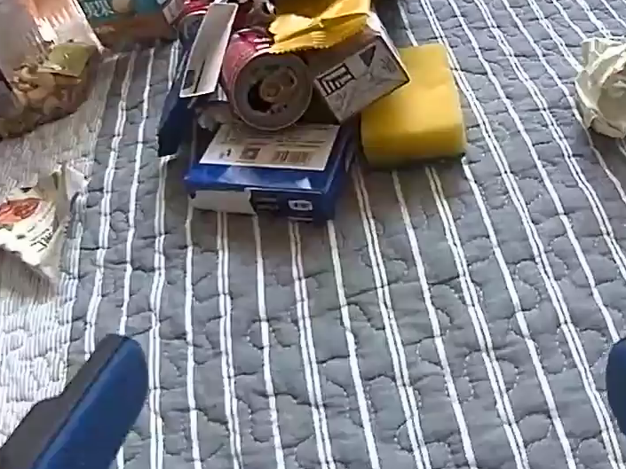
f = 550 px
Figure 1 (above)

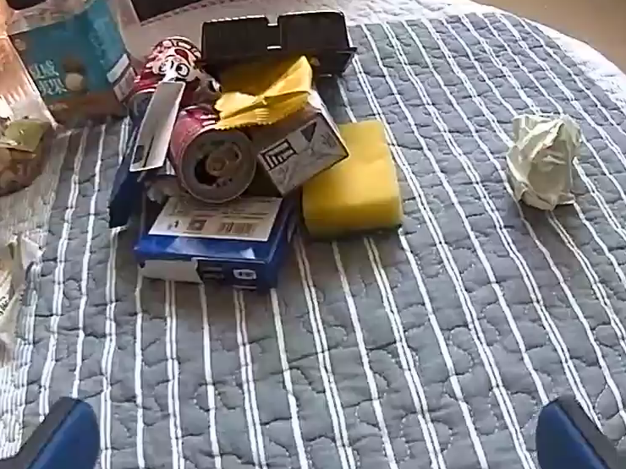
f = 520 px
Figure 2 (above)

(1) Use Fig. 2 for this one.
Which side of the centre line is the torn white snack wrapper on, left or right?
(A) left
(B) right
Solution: B
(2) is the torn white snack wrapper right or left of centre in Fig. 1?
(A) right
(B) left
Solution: A
